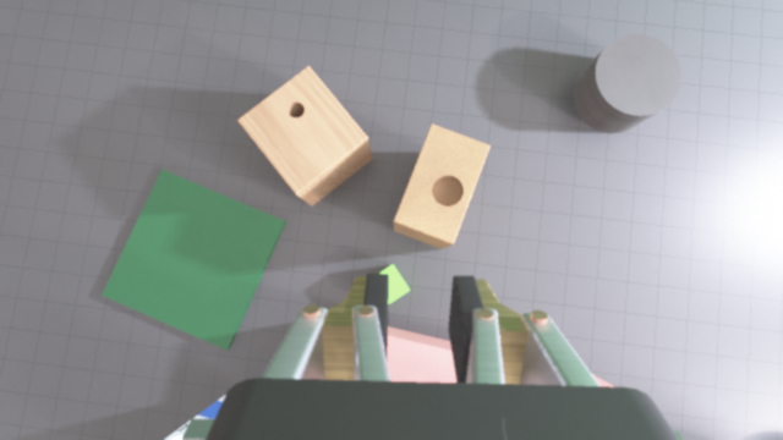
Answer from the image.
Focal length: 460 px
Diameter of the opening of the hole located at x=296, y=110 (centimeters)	1 centimeter
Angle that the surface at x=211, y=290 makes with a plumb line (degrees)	90 degrees
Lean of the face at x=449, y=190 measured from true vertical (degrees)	90 degrees
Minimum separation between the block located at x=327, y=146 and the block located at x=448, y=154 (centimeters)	4 centimeters
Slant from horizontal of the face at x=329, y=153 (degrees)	0 degrees
